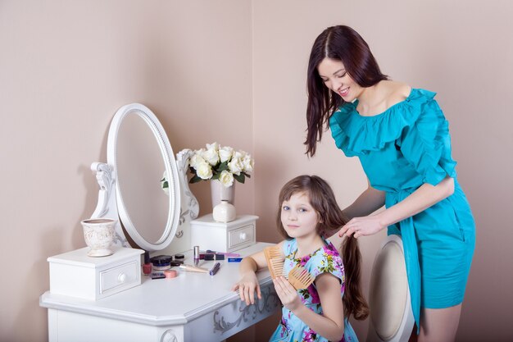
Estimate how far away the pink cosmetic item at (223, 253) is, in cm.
222.1
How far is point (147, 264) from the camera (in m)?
1.979
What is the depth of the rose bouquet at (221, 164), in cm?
235.0
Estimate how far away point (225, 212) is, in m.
2.338
